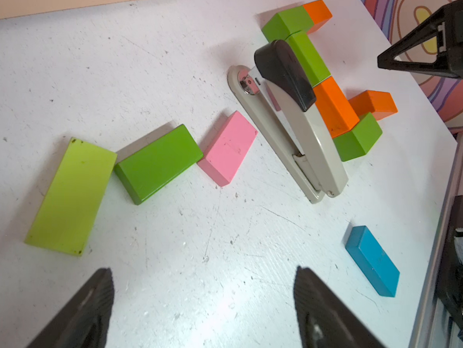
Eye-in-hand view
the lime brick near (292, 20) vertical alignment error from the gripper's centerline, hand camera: up 6 centimeters
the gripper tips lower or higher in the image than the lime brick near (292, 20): lower
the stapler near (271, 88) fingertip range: 17 centimeters
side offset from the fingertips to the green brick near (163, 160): left 3 centimeters
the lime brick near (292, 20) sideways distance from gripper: right 11 centimeters
